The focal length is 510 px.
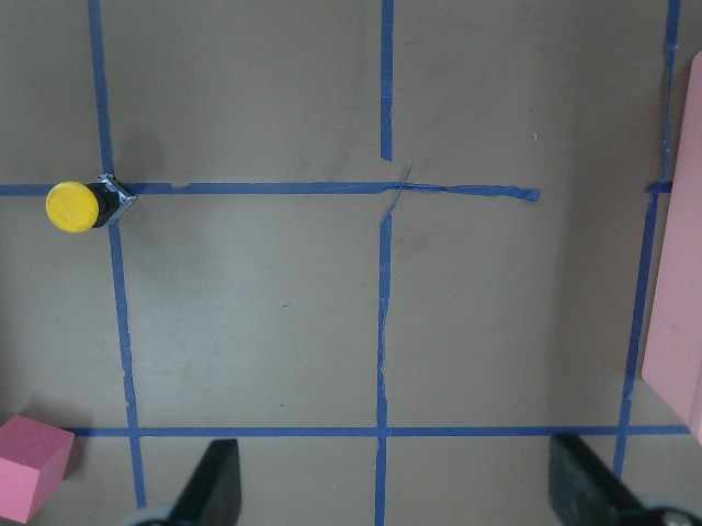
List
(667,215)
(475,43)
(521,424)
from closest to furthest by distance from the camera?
1. (475,43)
2. (667,215)
3. (521,424)

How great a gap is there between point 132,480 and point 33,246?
0.25m

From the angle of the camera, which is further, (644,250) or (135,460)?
(135,460)

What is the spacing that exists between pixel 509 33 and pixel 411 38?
0.08m

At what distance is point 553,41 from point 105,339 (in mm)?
476

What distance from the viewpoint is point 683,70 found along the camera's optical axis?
1.398ft

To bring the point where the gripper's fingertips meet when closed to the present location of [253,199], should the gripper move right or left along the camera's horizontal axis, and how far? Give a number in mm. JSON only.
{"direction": "left", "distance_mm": 99}

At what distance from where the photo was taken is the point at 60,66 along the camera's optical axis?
1.400 ft

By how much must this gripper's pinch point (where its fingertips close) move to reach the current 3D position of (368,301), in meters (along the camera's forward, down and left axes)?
(0.309, -0.024, -0.002)

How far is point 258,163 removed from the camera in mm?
443

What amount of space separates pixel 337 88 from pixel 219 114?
103mm

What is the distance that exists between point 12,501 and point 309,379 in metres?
0.28

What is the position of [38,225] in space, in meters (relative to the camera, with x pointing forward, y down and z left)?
(0.455, -0.036, 0.281)

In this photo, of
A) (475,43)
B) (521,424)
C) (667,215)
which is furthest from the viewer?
(521,424)

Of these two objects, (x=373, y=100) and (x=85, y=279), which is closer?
(x=373, y=100)

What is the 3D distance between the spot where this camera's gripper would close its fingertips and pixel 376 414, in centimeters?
34.3

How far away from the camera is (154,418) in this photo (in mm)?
493

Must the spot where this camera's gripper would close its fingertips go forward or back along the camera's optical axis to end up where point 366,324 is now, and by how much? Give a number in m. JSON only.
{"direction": "forward", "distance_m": 0.313}

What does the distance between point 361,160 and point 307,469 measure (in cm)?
30.5

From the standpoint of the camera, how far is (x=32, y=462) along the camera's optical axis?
447 mm

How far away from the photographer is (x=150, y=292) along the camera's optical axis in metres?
0.47

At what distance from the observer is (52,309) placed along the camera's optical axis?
47.1 cm

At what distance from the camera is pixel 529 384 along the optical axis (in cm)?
48.6

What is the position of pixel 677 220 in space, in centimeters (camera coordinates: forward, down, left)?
(43.3, -3.8, -27.7)

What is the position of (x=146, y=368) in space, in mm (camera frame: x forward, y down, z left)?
(483, 99, 195)

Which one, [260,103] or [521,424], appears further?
[521,424]

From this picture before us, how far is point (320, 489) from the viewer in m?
0.51
